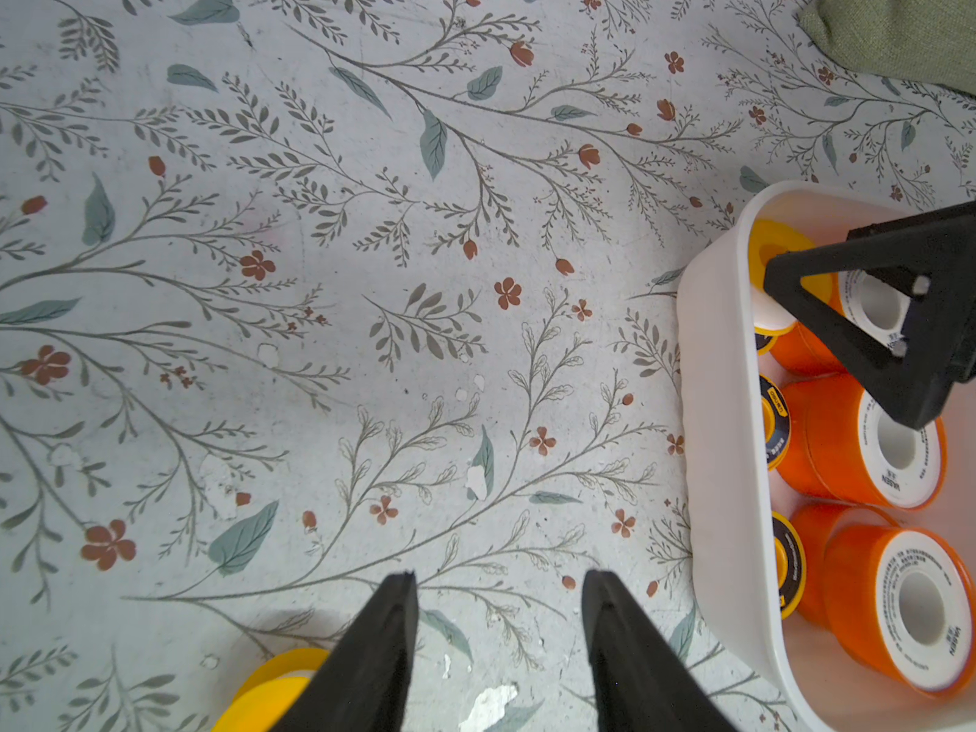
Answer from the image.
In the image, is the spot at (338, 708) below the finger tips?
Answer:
yes
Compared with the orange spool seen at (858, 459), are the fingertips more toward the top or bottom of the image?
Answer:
bottom
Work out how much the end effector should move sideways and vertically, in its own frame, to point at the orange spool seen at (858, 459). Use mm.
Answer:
right by 173 mm and down by 44 mm
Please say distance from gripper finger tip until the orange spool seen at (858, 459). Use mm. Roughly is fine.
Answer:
204 mm
